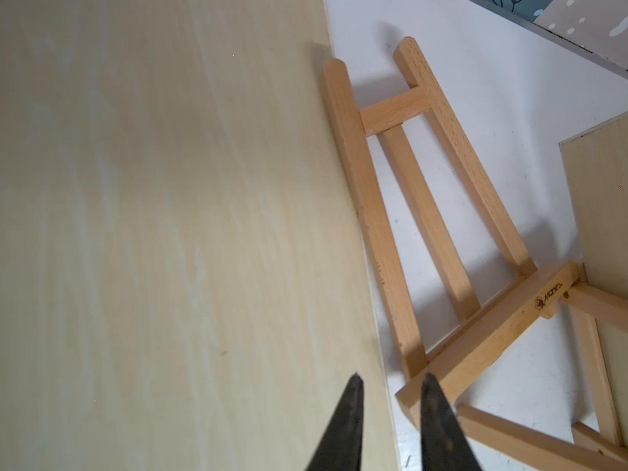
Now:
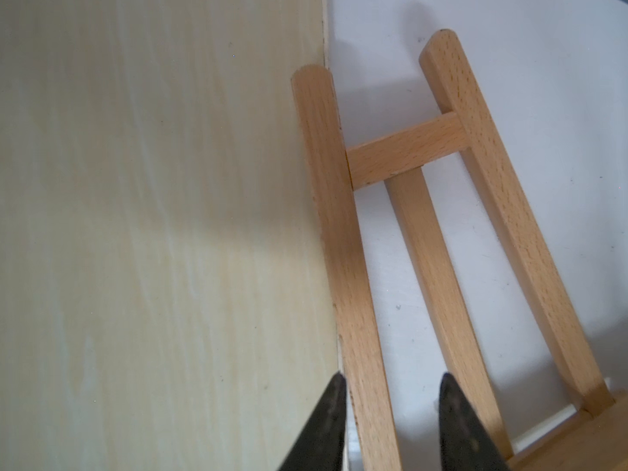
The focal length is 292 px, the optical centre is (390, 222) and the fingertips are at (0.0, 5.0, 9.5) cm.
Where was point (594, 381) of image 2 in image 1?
[524, 255]
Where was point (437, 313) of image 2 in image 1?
[422, 217]
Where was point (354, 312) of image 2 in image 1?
[374, 210]
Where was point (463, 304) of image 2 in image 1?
[438, 212]
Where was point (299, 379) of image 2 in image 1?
[340, 268]
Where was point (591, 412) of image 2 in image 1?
[525, 275]
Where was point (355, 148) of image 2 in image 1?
[364, 109]
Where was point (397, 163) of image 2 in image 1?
[389, 117]
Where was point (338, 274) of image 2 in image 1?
[362, 186]
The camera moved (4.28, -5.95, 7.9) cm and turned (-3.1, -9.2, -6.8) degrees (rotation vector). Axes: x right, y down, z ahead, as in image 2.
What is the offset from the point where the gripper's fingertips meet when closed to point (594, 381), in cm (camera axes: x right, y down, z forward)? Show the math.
Match in image 1: (524, 255)
Lens distortion: small
Without the rotation = (524, 255) rotated by (3.1, 9.2, 6.8) degrees = (580, 261)
Shift in y = 261 - 381 = -120 px
Pixels from centre = 261 - 222 = 39 px
Depth = (focal length * move down - pixels from centre * move ahead) / shift = (292 * (-5.95) - 39 * 7.9) / (-120) = (-1737.4 - 308.1) / (-120) = -2045.5 / (-120) = 17.0 cm
Right of the camera ≈ 11.9 cm
Down from the camera ≈ 8.7 cm
Offset = (right, down, depth) - fingertips = (11.9, 8.7, 17.0) - (0.0, 5.0, 9.5) = (11.9, 3.7, 7.5) cm
Between the fingers? no
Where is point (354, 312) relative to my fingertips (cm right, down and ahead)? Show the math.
Match in image 1: (374, 210)
Lens distortion: small
Without the rotation = (374, 210) rotated by (3.1, 9.2, 6.8) degrees = (423, 195)
Shift in y = 195 - 312 = -117 px
Pixels from centre = 195 - 222 = -27 px
Depth = (focal length * move down - pixels from centre * move ahead) / shift = (292 * (-5.95) - (-27) * 7.9) / (-117) = (-1737.4 - (-213.3)) / (-117) = -1524.1 / (-117) = 13.0 cm
Right of the camera ≈ -1.6 cm
Down from the camera ≈ 3.8 cm
Offset = (right, down, depth) - fingertips = (-1.6, 3.8, 13.0) - (0.0, 5.0, 9.5) = (-1.6, -1.2, 3.5) cm
Between the fingers? no
